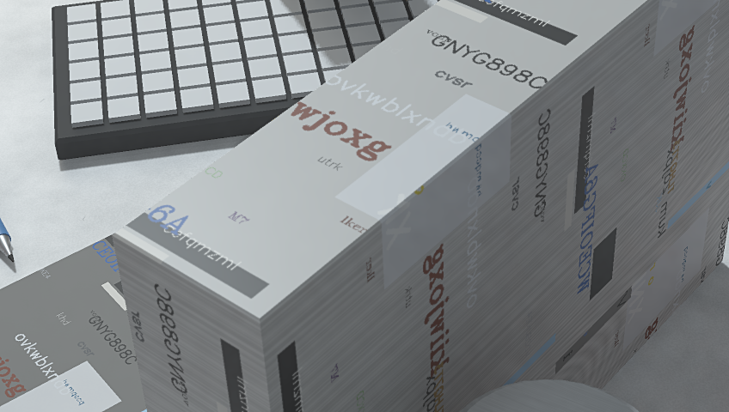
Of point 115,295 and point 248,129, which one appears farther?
point 248,129

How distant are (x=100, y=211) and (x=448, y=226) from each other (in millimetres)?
313

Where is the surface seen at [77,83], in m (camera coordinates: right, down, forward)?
(-0.152, -0.065, 0.792)

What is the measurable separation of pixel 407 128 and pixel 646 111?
12.5 cm

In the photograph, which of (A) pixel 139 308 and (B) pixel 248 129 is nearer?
(A) pixel 139 308

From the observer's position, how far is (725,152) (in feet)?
2.089

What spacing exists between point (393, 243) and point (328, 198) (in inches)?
0.92

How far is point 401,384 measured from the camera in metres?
0.485

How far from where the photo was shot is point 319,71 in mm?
797

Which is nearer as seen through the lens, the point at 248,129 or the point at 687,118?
the point at 687,118

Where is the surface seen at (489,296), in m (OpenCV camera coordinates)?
(0.043, 0.031, 0.511)

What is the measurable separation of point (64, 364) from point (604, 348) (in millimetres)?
228

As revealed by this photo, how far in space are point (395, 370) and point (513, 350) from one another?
3.19 inches

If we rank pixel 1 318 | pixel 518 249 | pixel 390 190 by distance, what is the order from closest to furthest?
pixel 390 190, pixel 518 249, pixel 1 318

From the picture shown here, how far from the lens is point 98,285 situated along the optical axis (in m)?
0.672

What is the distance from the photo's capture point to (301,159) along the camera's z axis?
0.456 meters

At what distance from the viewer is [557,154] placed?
50.7 cm

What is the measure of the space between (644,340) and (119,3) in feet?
1.219

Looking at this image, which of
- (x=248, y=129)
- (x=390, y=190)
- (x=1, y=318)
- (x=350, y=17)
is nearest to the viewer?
(x=390, y=190)

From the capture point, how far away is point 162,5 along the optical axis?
2.778ft

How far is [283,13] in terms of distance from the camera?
836 mm

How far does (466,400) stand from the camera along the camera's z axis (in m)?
0.531

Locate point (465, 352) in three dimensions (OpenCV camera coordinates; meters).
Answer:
(0.035, 0.050, 0.514)
